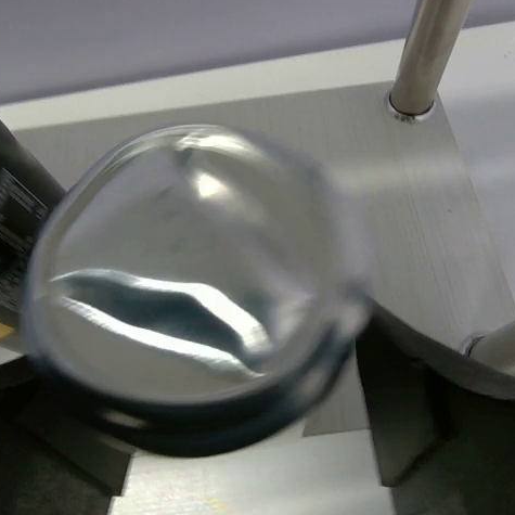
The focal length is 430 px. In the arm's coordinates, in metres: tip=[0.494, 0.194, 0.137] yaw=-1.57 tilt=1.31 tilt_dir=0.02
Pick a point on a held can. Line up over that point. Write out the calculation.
Held can: pixel (191, 277)
Spot straight below the gripper: (254, 305)
Gap right in the image ≈ -0.010 m
Gap up in the image ≈ -0.007 m (measured parallel to the ground, though from here the point appears above the landing spot)
Image right, in the arm's axes = (cos(yaw), sin(yaw)) = (cos(-1.57), sin(-1.57)) = (0.001, -1.000)
Image up, in the arm's axes = (-sin(yaw), cos(yaw)) = (1.000, 0.001)
Move = gap right · image right + gap up · image up = -0.010 · (0.001, -1.000) + (-0.007) · (1.000, 0.001) = (-0.007, 0.010) m
Target = tip + move = (0.494, 0.194) + (-0.007, 0.010) = (0.487, 0.204) m
Length of the move = √((-0.007)² + 0.010²) = 0.012 m
Lined up already (within 0.02 m)? 0.012 < 0.02, so yes
